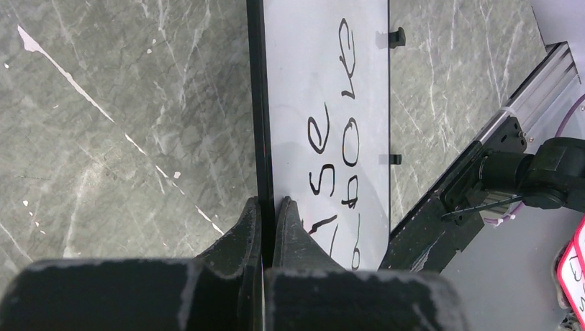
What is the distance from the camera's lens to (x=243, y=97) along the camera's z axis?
336 millimetres

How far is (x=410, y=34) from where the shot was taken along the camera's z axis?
1.374 ft

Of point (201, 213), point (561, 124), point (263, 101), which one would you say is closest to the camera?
point (263, 101)

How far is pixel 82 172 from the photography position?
0.28 m

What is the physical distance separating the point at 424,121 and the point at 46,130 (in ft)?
1.45

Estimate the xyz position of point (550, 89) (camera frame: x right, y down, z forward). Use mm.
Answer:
(462, -136, 558)

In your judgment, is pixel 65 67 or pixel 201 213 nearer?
pixel 65 67

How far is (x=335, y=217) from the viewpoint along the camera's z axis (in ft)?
0.65

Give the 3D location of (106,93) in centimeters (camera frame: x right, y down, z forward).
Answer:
(-17.2, -6.6, 28.3)

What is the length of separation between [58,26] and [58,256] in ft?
0.67

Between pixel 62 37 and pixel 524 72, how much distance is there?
65.1 centimetres

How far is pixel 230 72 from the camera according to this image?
12.87 inches

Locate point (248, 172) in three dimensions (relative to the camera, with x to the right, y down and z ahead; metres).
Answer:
(-0.049, 0.008, 0.347)

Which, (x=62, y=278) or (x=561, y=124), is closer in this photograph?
(x=62, y=278)

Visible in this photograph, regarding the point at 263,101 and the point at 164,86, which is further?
the point at 164,86

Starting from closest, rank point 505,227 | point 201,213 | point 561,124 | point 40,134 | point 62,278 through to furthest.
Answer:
point 62,278 < point 40,134 < point 201,213 < point 505,227 < point 561,124

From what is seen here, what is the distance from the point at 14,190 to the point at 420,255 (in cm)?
49.3

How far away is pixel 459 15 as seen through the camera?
17.81 inches

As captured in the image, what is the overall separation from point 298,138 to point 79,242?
0.26m

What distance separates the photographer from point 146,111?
0.979 ft

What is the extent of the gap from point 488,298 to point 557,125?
0.34m

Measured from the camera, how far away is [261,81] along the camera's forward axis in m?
0.12

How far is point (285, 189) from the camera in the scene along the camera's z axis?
139mm
